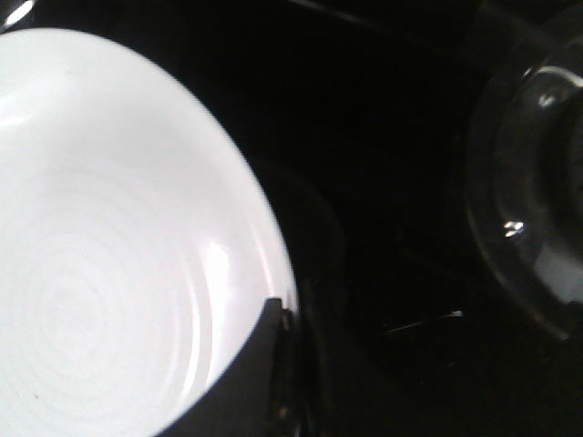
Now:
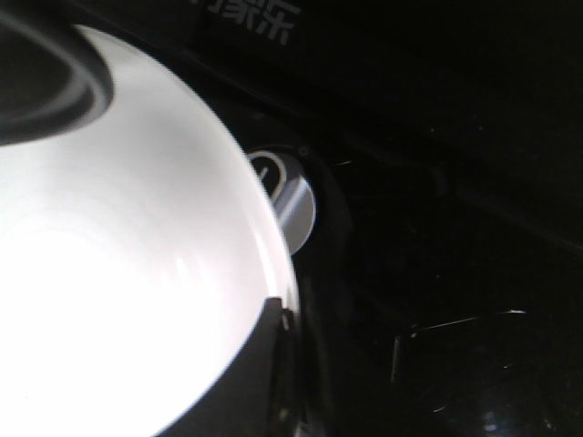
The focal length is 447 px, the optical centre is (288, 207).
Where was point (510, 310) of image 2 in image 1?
hidden
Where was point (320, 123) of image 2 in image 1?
hidden
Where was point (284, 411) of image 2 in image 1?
on the gripper
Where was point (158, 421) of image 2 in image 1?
out of view
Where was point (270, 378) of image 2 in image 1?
on the gripper
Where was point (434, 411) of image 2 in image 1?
out of view
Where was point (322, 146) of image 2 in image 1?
hidden
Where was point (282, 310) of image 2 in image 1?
on the gripper
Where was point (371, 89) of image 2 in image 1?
hidden
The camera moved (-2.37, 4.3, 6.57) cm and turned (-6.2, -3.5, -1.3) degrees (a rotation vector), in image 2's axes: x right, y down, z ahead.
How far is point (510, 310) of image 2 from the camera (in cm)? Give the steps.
Same point in image 1: hidden, so can't triangulate
Depth ≈ 16.3 cm
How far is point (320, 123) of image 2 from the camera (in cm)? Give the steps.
Same point in image 1: hidden, so can't triangulate
Depth ≈ 17.3 cm
